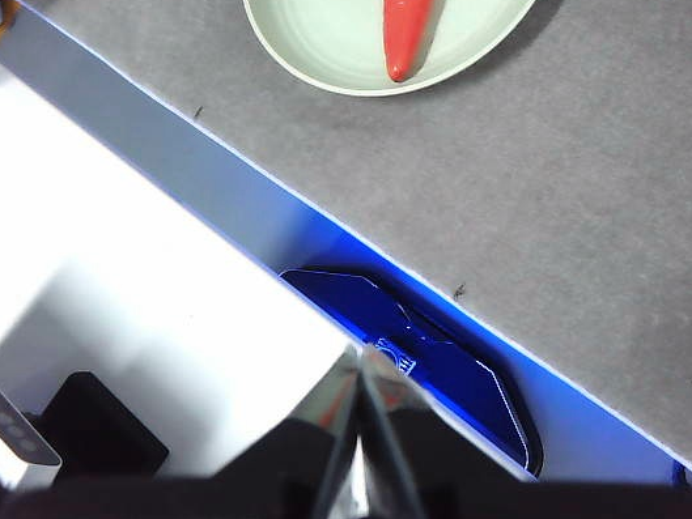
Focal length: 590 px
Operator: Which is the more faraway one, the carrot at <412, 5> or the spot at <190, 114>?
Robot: spot at <190, 114>
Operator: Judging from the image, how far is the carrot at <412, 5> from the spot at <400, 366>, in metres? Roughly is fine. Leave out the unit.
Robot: 0.64
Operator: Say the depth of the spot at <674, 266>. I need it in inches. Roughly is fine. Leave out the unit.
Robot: 12
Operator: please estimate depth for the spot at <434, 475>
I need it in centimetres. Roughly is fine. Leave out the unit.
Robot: 8
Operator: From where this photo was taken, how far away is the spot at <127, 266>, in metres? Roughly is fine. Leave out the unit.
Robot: 0.40
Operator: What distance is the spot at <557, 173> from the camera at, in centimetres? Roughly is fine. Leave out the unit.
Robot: 33
